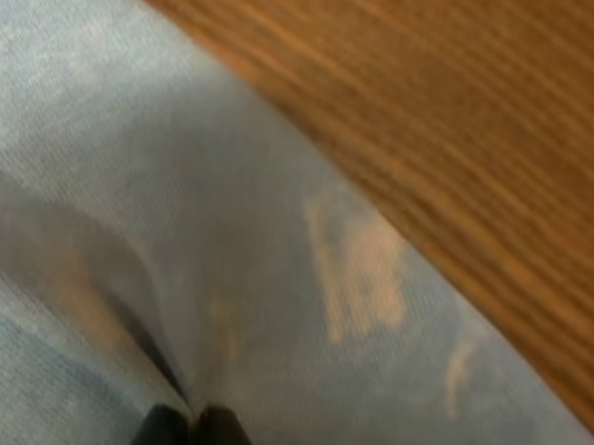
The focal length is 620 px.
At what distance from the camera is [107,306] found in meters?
0.100

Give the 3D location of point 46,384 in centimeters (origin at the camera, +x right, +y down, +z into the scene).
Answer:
(-4.0, 2.6, 9.6)

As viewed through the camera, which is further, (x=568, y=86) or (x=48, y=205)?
(x=568, y=86)

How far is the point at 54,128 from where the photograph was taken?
0.096 meters

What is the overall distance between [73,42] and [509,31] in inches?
3.03

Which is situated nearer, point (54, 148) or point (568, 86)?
point (54, 148)

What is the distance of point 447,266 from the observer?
0.114m

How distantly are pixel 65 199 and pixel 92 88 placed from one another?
0.019m

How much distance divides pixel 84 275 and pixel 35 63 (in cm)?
3.6

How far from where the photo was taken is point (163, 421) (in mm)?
84

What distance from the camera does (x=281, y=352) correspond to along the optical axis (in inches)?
4.10

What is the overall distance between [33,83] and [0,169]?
0.015 meters

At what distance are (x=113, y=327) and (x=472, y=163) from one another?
2.70 inches

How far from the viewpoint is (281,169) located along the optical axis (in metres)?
0.106

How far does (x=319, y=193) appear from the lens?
0.354 ft

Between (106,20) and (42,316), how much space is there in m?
0.050

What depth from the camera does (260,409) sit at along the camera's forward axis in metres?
0.104

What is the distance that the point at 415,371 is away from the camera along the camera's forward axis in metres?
0.109

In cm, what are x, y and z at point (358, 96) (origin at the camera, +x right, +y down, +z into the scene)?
(1.0, -2.2, 11.1)

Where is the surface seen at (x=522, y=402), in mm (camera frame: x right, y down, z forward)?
(38, 31, 114)
